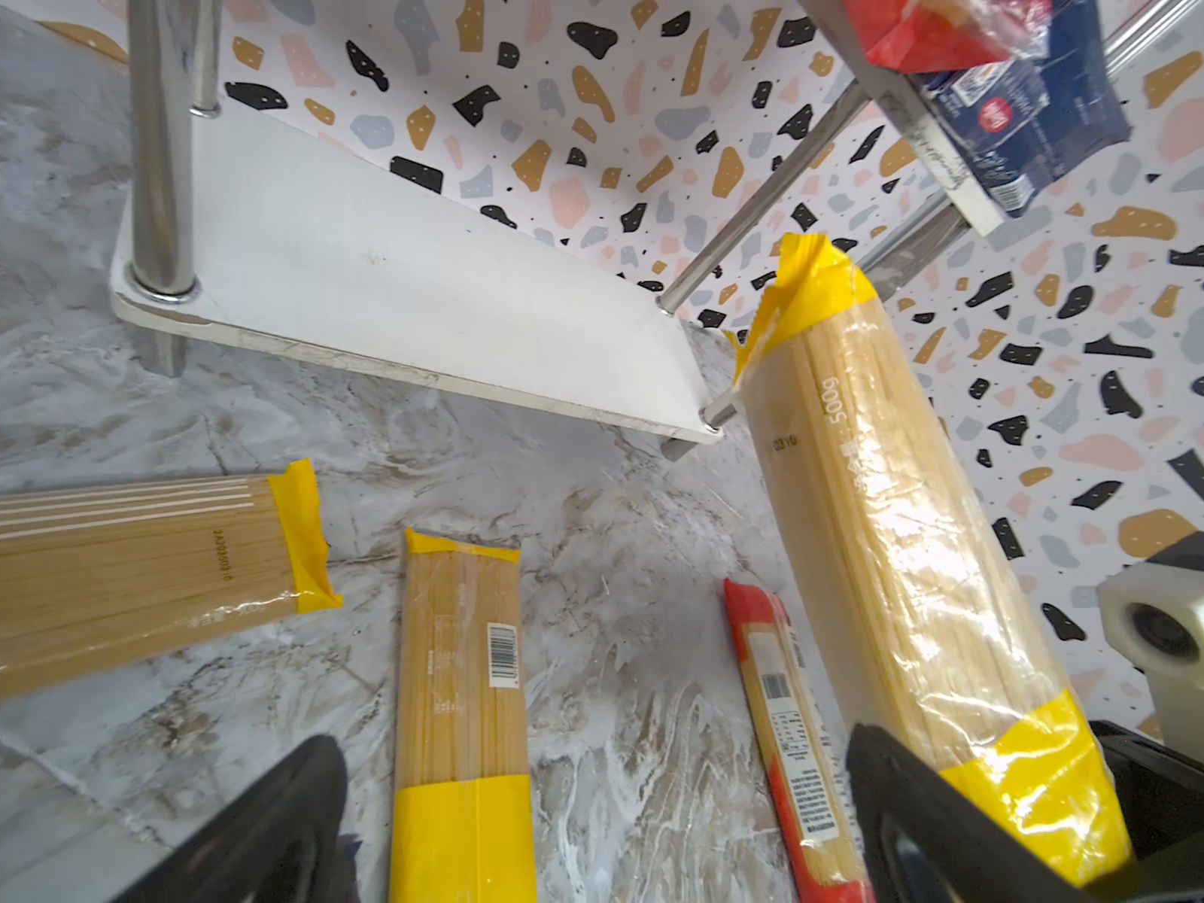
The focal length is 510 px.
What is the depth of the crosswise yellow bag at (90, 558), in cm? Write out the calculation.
True size ≈ 8.1 cm
Endpoints: (75, 488), (114, 667)
Size in the image = √((114 - 75)² + (667 - 488)²) = 183 px
Depth = focal length · true size / size in the image = 510 · 8.1 / 183 = 22.6 cm
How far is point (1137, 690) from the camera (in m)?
0.571
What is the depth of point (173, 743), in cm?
23.9
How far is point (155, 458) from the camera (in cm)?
28.8
